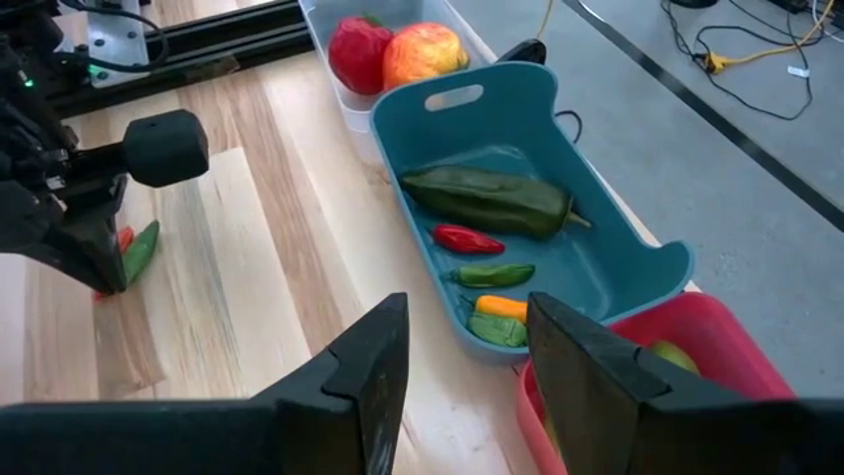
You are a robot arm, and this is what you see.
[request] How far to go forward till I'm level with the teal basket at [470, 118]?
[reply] The teal basket at [470, 118] is 26.4 cm ahead.
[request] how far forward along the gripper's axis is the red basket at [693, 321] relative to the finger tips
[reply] 12.1 cm more.
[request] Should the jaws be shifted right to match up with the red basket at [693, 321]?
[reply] yes
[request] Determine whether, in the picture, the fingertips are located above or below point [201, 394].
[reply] The fingertips appear above point [201, 394] in the picture.
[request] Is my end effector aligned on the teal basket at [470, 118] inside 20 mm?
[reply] no
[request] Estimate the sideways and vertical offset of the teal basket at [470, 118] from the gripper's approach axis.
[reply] The gripper should go 2.2 cm right and 2.6 cm up.
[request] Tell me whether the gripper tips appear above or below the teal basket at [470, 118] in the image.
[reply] The gripper tips appear below the teal basket at [470, 118] in the image.
